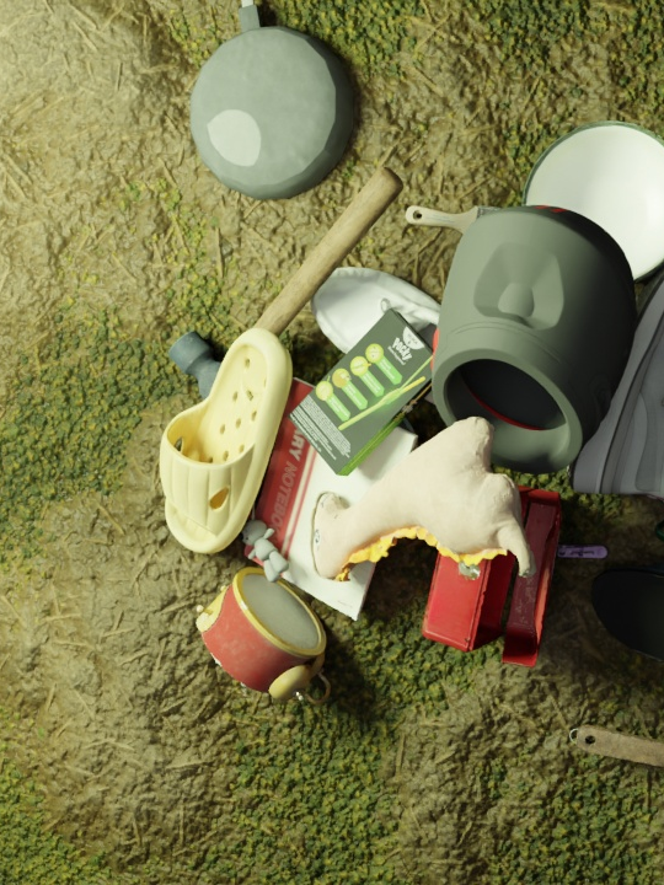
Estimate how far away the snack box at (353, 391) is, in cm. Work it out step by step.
Edges: (422, 338), (315, 450)
Actual size parallel to the image plane ~ 14.8 cm
Apparent size = sqrt((422 - 315)**2 + (450 - 338)**2) = 155 px
Focal length ~ 1130 px
Depth = focal length * actual size / apparent size = 1130 * 14.8 / 155 = 107.9 cm
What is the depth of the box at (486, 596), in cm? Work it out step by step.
Edges: (536, 488), (504, 662)
Actual size parallel to the image plane ~ 17.0 cm
Apparent size = sqrt((536 - 504)**2 + (662 - 488)**2) = 177 px
Depth = focal length * actual size / apparent size = 1130 * 17.0 / 177 = 108.5 cm
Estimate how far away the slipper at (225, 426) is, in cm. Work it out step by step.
Edges: (258, 326), (185, 548)
Actual size parallel to the image plane ~ 23.4 cm
Apparent size = sqrt((258 - 185)**2 + (548 - 326)**2) = 234 px
Depth = focal length * actual size / apparent size = 1130 * 23.4 / 234 = 113.0 cm
